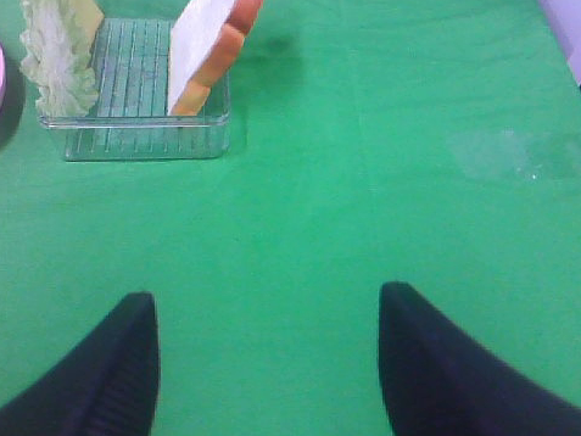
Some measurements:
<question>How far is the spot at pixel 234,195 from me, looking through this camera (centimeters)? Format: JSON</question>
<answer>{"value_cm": 43.9}</answer>
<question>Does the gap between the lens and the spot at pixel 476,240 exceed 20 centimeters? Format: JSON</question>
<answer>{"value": true}</answer>
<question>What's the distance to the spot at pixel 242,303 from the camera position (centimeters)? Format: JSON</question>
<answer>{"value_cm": 39.0}</answer>
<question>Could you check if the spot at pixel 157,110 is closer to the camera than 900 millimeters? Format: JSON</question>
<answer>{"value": true}</answer>
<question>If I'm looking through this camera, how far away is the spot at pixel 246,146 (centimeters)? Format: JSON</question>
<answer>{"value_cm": 46.7}</answer>
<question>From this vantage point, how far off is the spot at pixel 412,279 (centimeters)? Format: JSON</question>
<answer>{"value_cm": 41.4}</answer>
